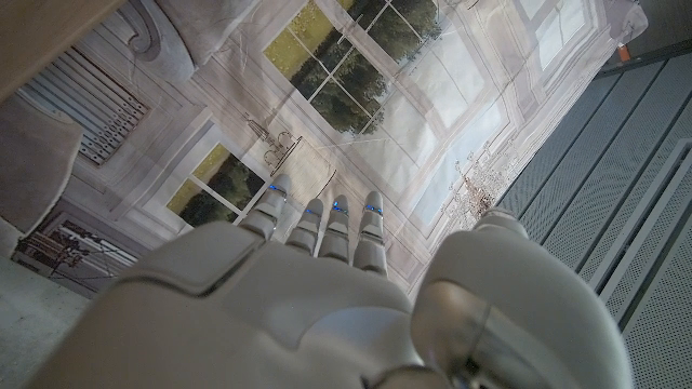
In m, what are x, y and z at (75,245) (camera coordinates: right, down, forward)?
(-0.498, 0.072, 0.435)

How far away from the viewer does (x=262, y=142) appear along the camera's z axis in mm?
528

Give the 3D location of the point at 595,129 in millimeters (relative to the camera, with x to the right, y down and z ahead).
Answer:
(1573, -439, 1545)

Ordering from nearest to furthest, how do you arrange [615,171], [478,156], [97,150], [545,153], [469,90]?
1. [97,150]
2. [469,90]
3. [478,156]
4. [615,171]
5. [545,153]

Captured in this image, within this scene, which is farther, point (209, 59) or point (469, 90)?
point (469, 90)

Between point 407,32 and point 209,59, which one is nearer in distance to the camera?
point 209,59

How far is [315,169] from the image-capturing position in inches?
21.98

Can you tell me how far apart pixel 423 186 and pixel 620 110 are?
72.14 inches

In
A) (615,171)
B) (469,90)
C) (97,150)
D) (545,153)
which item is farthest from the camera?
(545,153)

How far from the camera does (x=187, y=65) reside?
1.551ft

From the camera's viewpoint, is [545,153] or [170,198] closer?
[170,198]

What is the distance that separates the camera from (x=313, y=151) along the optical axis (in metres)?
0.55

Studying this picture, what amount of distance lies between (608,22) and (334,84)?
2.801ft

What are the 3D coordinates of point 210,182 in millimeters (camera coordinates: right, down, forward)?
(-299, -41, 513)

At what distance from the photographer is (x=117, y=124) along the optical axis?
0.45m

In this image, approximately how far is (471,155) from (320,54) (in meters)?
0.46

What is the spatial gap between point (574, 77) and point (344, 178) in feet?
2.54

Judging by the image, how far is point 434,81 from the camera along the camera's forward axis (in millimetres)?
555

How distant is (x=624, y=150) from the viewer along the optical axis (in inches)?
52.34

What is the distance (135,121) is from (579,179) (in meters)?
1.98

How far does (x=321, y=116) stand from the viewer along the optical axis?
546mm

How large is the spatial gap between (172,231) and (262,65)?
0.37 metres

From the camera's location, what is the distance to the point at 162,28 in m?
0.45
